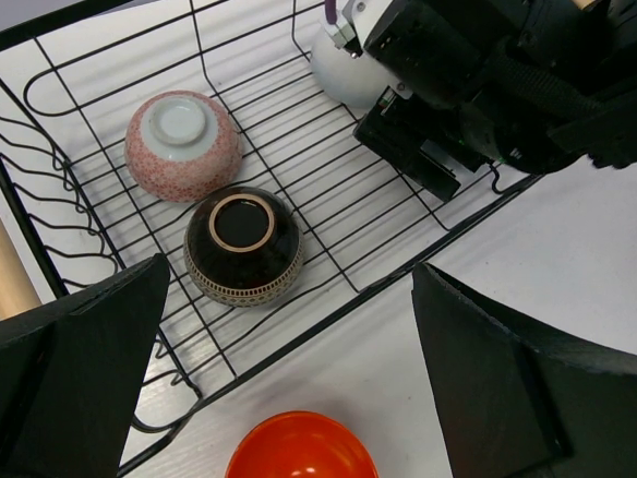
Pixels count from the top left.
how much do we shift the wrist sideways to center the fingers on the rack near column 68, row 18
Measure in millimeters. Left by 184 millimetres.
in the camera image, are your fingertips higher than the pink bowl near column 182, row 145 No.
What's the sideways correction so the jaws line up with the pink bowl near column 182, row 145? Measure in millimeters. Left by 108 millimetres.
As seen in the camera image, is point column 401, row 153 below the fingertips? No.
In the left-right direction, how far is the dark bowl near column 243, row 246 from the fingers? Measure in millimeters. Left by 46 millimetres.
